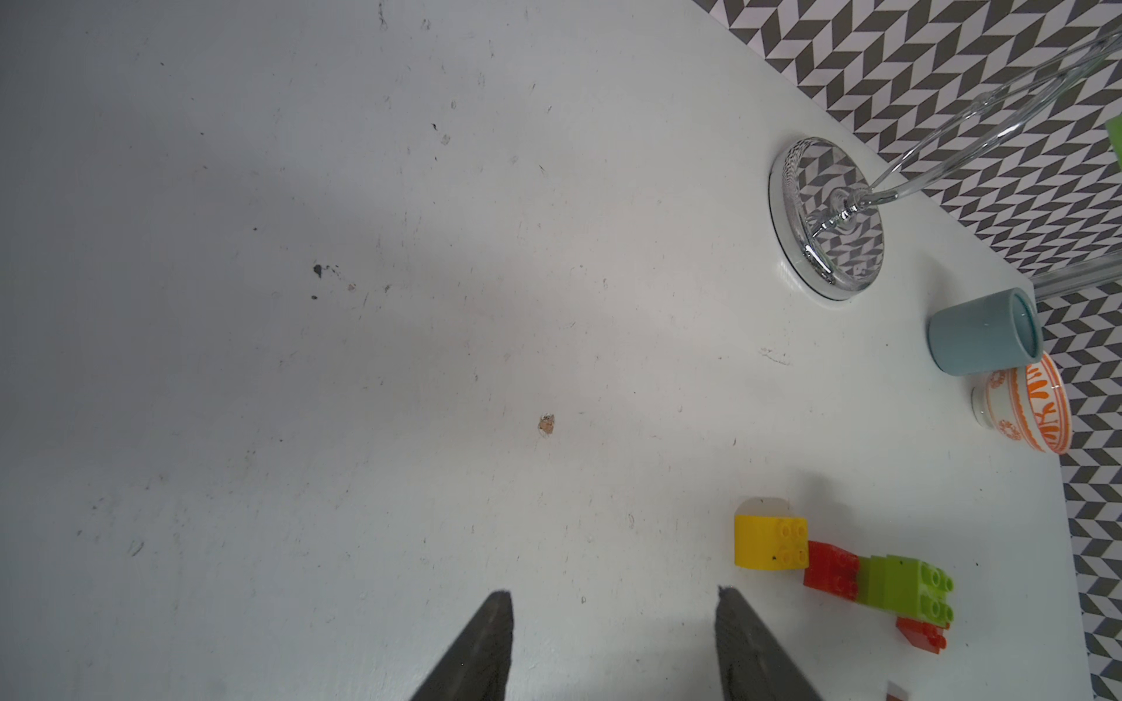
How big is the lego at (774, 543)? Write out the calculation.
True size ≈ 5.4 cm
Opposite edges: (734, 543), (807, 543)
Size in the image = 807 − 734 = 73 px
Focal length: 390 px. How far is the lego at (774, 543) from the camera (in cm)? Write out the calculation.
Distance from the camera = focal length × true size ÷ size in the image = 390 × 5.4 ÷ 73 = 28.8 cm
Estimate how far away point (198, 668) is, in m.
0.15
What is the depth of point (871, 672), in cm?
31.7
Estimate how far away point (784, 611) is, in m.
0.29
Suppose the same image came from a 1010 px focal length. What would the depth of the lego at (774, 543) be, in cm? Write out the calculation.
Distance from the camera = focal length × true size ÷ size in the image = 1010 × 5.4 ÷ 73 = 74.7 cm
